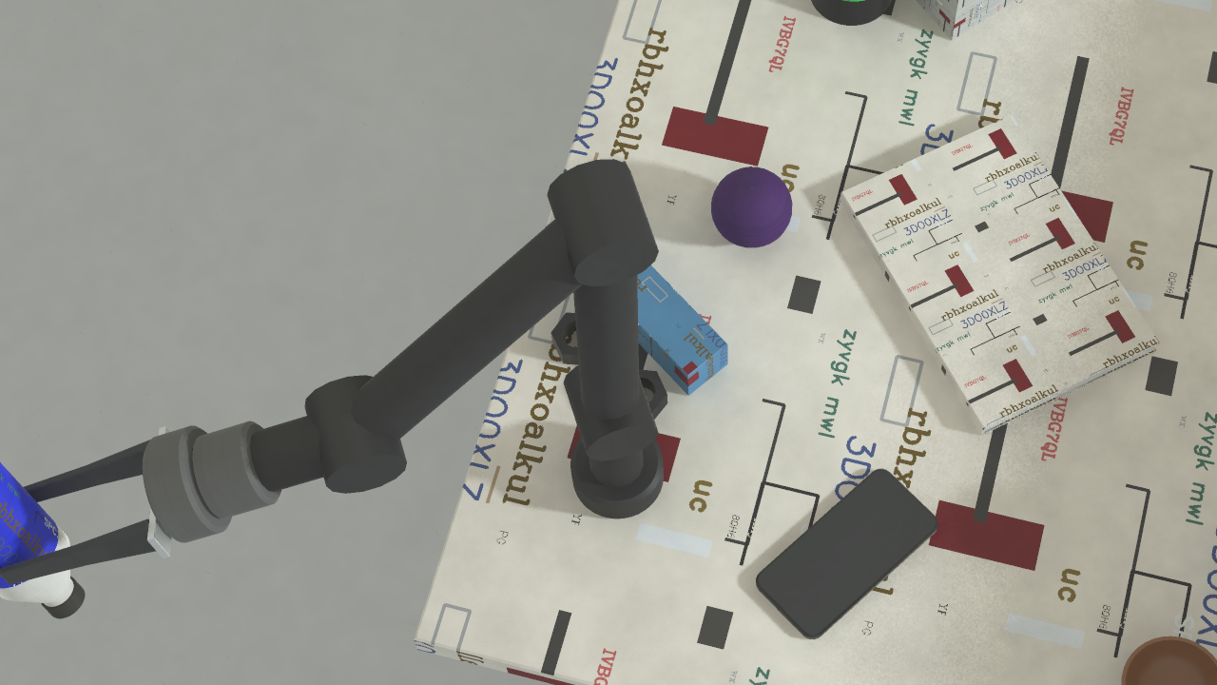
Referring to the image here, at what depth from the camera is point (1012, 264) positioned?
2010 millimetres

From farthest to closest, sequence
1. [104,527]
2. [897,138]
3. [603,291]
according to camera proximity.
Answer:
1. [104,527]
2. [897,138]
3. [603,291]

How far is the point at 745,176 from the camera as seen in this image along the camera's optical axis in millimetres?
2000

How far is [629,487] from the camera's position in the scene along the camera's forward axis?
1.922 m

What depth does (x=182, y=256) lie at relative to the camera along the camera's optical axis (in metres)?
2.791

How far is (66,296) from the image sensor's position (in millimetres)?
2775

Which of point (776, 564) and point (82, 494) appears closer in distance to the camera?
point (776, 564)

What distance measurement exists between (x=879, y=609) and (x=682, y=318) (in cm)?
28.9

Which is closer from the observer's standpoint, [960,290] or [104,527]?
[960,290]

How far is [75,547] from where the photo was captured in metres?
1.668

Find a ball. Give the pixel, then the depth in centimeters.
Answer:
[751,206], 198.9 centimeters

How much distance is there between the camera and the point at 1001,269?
6.589 feet

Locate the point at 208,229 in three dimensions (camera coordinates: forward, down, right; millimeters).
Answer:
(2804, -132, -470)

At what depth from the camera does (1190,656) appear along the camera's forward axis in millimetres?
1865

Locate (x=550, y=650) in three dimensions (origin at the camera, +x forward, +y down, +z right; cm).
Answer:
(190.5, 24.6, -4.6)

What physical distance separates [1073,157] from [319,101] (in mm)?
1105

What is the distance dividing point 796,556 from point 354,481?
43.6 cm

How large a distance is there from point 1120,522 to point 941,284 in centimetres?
24.8

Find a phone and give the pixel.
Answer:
[846,554]
